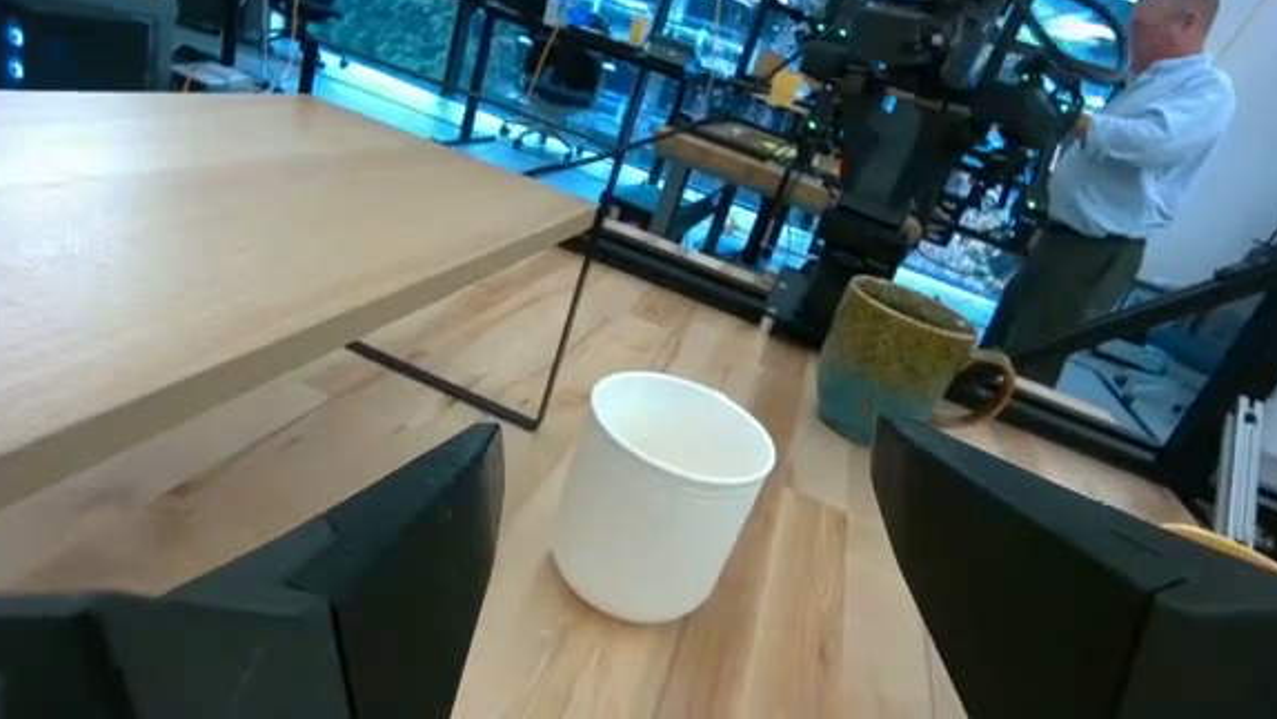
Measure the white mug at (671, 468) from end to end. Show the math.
True size ≈ 11.6 cm
Opposite edges: (625, 620), (697, 383)
Apparent size = sqrt((697 - 625)^2 + (620 - 383)^2) = 248 px
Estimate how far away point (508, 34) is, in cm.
355.3
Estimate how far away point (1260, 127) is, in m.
3.176
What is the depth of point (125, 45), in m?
2.949
